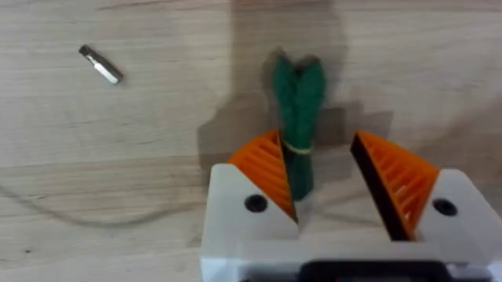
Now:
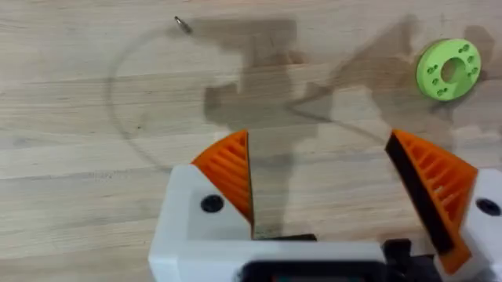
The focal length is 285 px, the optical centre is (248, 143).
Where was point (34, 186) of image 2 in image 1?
out of view
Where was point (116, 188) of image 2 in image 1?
out of view
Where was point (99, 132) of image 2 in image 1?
out of view
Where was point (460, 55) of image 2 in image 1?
out of view
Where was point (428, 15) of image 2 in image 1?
out of view
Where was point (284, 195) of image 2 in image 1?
out of view
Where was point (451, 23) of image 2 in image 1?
out of view
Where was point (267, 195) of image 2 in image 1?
out of view
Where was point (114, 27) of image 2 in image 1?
out of view
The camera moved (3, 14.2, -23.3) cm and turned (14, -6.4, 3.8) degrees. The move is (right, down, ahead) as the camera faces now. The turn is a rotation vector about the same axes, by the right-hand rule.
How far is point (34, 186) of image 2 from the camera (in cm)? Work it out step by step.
Same point in image 1: out of view, so can't triangulate
Estimated depth: about 41.0 cm
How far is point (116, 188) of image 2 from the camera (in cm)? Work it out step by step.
Same point in image 1: out of view, so can't triangulate
Estimated depth: about 42.8 cm
